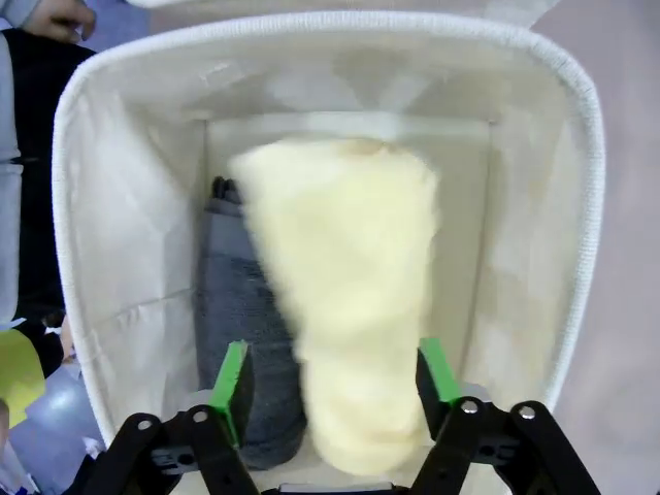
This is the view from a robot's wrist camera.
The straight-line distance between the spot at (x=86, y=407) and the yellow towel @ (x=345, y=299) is 183.5 cm.
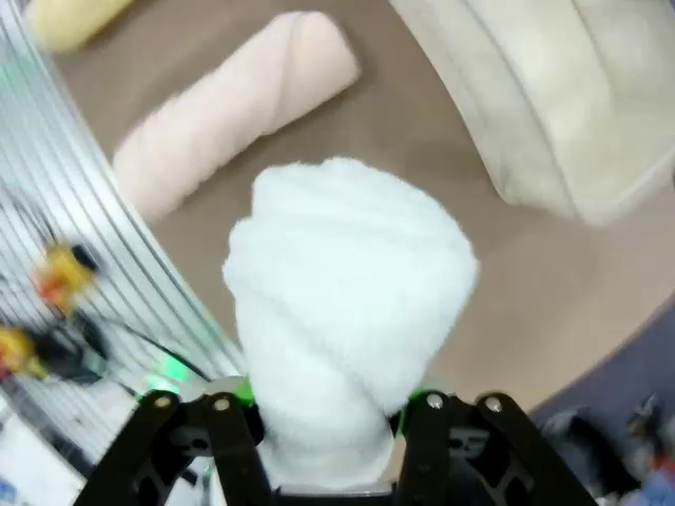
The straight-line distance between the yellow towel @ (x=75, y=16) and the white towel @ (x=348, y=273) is 33.7 cm.
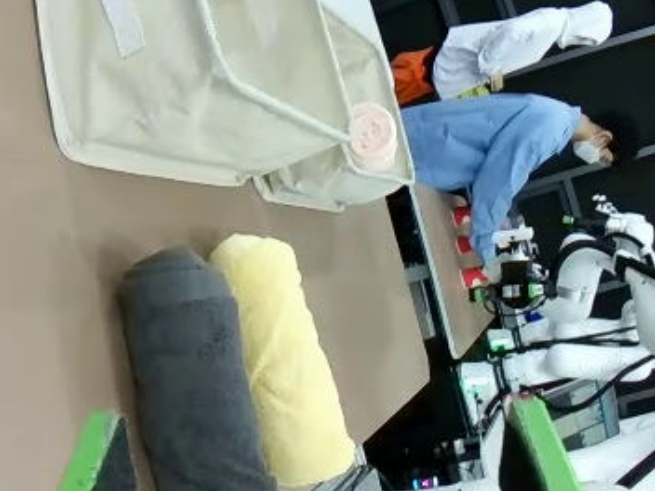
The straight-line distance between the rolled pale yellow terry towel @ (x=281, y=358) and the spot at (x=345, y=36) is 52.3 cm.
